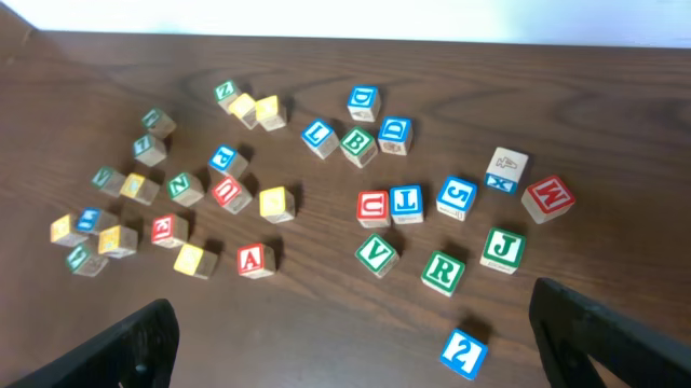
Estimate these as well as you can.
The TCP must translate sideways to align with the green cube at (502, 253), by 5.5 in right.
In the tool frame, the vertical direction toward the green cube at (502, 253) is down.
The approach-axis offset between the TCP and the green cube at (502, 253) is 7.3 in.
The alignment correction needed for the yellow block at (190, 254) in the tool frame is 6.9 in left and 6.2 in down.
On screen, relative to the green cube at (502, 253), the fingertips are lower.
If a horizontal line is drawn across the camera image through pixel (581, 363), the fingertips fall above it.
